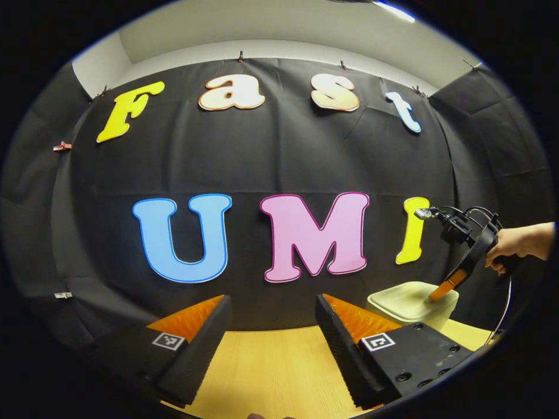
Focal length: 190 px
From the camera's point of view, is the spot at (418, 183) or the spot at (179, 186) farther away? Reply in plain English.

I'd go with the spot at (418, 183).

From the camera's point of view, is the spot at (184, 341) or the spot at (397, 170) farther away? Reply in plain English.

I'd go with the spot at (397, 170).

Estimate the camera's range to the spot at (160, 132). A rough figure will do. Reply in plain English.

The spot at (160, 132) sits about 48 centimetres away.

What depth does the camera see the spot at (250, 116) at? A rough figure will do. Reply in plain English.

Depth: 52 centimetres.

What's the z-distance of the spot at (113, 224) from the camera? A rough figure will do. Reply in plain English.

45 centimetres, roughly.

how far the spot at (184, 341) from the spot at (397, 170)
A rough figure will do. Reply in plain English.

The distance is about 74 centimetres.

